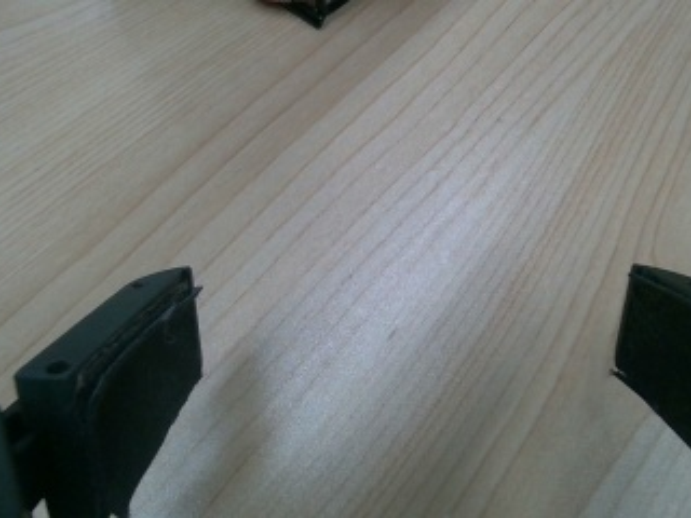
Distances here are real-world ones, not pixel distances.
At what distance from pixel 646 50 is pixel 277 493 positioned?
7.33 inches

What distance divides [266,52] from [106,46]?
0.189 ft

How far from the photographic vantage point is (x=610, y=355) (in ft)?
0.398

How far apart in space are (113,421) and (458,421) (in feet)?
0.266

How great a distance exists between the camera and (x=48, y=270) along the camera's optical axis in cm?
13.5

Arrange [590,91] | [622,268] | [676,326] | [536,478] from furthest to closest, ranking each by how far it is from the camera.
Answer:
[590,91] > [622,268] > [536,478] > [676,326]

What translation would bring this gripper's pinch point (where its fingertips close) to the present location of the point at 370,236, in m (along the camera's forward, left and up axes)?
(0.024, 0.005, 0.014)

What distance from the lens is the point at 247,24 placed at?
0.171 metres

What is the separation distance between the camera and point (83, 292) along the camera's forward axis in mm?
133

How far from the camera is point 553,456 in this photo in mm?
112

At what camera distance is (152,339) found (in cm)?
7.5

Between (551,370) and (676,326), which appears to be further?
(551,370)

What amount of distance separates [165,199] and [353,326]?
0.070 metres

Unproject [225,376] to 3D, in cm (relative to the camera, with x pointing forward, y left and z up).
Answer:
(12.2, 3.1, -3.1)

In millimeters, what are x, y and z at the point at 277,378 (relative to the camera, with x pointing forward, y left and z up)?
(122, 17, -31)

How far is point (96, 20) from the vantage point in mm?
174

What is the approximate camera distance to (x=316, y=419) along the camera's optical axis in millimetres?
117

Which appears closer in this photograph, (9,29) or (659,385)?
(659,385)

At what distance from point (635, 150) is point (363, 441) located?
12.3 cm

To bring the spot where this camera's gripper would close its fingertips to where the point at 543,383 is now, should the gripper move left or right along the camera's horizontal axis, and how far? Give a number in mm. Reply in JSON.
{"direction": "right", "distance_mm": 38}

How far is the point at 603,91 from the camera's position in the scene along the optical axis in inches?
6.12

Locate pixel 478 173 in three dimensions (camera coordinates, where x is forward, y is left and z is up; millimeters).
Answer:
(144, -41, 26)

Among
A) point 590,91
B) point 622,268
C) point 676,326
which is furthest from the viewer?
point 590,91

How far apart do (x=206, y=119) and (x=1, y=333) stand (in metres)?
0.086

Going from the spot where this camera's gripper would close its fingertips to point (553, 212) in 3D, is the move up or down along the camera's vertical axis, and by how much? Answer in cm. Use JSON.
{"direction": "up", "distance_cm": 2.1}

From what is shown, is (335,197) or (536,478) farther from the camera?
(335,197)

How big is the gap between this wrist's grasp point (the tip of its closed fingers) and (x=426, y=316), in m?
0.019
